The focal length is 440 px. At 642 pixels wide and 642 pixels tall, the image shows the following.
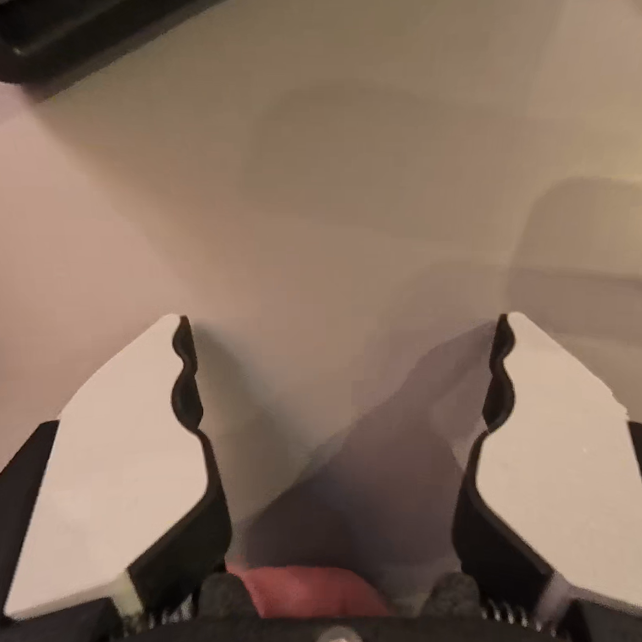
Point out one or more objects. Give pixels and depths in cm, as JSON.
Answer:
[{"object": "pale worktop", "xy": [329, 162], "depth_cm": 15.3}, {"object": "cabinet", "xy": [54, 8], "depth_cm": 14.8}]

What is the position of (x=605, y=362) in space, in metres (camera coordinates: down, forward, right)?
(0.013, 0.134, 0.089)

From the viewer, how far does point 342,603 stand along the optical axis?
12.1cm

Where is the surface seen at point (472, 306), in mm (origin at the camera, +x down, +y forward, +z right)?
(-4, 140, 49)

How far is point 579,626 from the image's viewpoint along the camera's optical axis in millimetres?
52

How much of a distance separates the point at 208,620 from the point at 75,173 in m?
0.155

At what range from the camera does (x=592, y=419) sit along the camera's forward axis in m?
0.082

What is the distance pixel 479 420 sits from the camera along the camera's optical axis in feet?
0.439

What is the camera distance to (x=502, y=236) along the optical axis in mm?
144

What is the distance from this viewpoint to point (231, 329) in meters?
0.145

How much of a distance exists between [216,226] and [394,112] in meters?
0.072

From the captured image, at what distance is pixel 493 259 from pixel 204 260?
95 millimetres

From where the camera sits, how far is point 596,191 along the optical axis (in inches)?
5.68

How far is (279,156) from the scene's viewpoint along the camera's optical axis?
15.5cm
